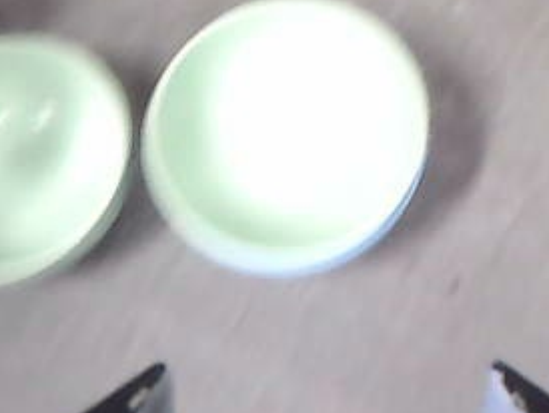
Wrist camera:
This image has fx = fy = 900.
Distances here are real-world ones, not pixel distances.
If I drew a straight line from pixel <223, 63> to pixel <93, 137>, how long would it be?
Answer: Approximately 8.7 cm.
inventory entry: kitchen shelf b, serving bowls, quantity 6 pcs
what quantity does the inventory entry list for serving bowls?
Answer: the entry lists 6 pcs.
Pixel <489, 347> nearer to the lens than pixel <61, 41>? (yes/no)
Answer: Yes.
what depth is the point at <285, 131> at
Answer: Approximately 50.2 cm.
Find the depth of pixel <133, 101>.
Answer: Approximately 53.4 cm.
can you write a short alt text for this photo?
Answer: pale green bowls seen from above on a plain greyish surface.
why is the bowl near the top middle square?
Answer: it's not square, it's round
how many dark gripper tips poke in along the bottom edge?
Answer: there are two dark gripper tips, one on each side.
